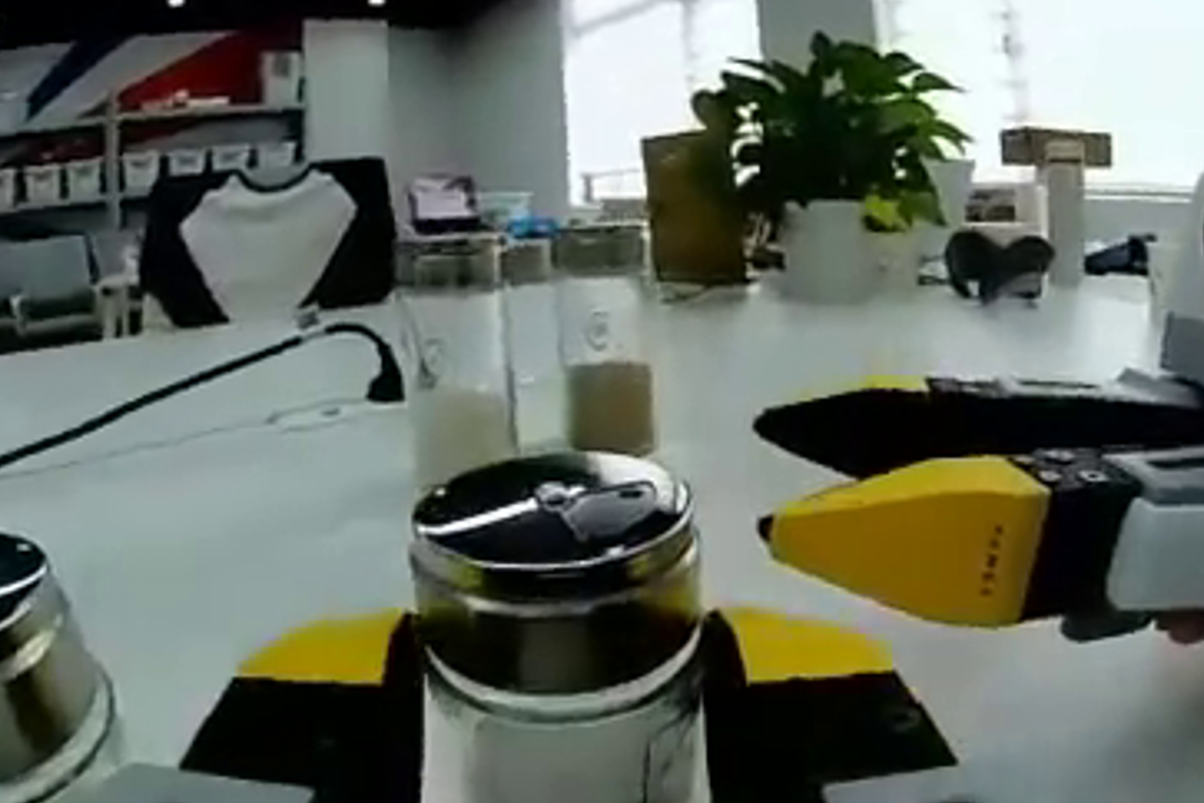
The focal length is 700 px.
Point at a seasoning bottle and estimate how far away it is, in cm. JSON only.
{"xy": [602, 263], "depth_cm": 34.9}
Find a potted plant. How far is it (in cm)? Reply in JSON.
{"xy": [837, 134], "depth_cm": 85.7}
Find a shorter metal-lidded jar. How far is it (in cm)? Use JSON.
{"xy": [558, 562], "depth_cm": 8.7}
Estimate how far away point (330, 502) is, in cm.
31.9
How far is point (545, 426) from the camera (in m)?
0.431
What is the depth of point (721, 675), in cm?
9.2
